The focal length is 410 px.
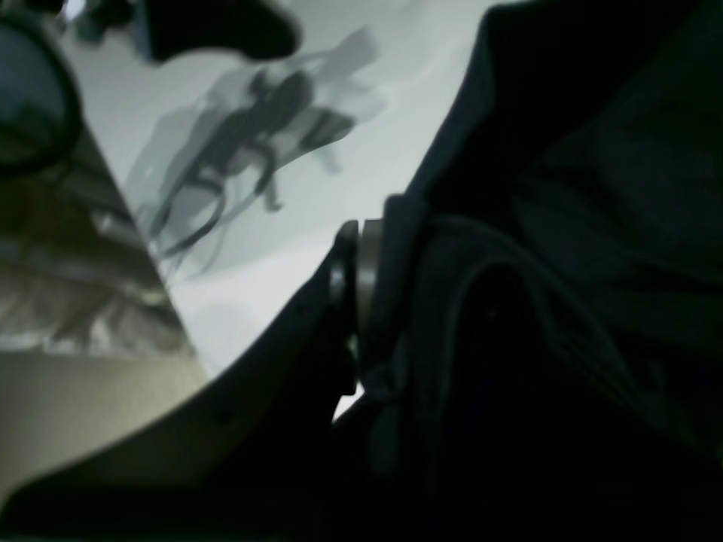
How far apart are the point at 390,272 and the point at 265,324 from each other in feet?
0.889

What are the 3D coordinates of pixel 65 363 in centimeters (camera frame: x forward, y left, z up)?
(164.8, 111.9, -35.3)

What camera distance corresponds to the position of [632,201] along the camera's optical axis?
239mm

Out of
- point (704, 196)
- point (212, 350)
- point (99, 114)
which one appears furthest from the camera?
point (99, 114)

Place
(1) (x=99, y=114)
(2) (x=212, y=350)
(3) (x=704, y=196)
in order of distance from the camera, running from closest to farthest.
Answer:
1. (3) (x=704, y=196)
2. (2) (x=212, y=350)
3. (1) (x=99, y=114)

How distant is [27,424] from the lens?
1656 millimetres

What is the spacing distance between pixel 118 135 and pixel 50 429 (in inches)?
62.55

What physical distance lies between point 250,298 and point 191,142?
192mm

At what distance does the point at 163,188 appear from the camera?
0.441 meters

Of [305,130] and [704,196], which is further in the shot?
[305,130]

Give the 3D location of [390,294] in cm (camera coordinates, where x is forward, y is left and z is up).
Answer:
(9.5, -0.7, -0.5)

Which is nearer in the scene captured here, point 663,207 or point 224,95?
point 663,207

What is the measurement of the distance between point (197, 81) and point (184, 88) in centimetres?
1.8

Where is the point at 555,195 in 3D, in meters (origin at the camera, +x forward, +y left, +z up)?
(0.272, -0.133, 0.052)

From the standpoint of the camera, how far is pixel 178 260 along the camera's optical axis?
1.339ft

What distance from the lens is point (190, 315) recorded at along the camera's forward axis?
1.268ft

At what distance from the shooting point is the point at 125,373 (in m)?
1.514

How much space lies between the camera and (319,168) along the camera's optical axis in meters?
0.367

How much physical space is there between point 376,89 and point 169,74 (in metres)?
0.268

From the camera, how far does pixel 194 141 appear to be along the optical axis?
0.441 m

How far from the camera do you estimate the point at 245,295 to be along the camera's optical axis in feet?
1.199

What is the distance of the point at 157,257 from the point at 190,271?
48 mm
